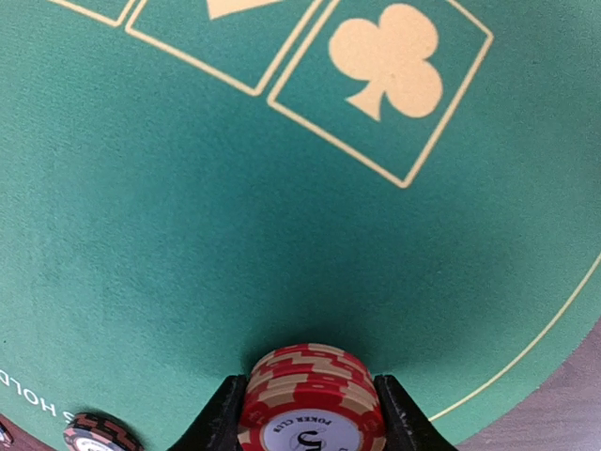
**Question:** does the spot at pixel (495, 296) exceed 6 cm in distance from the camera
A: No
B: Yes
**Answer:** B: Yes

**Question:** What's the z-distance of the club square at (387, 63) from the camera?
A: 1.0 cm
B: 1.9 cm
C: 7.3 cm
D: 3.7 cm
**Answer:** C: 7.3 cm

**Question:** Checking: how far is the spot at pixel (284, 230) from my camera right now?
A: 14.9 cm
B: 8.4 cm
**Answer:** B: 8.4 cm

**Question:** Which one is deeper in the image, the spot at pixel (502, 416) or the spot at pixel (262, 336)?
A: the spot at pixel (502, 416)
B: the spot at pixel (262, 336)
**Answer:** A: the spot at pixel (502, 416)

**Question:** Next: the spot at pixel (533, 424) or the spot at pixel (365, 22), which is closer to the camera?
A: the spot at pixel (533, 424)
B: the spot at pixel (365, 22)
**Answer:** B: the spot at pixel (365, 22)

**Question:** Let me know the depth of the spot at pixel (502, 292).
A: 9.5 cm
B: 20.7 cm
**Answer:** A: 9.5 cm

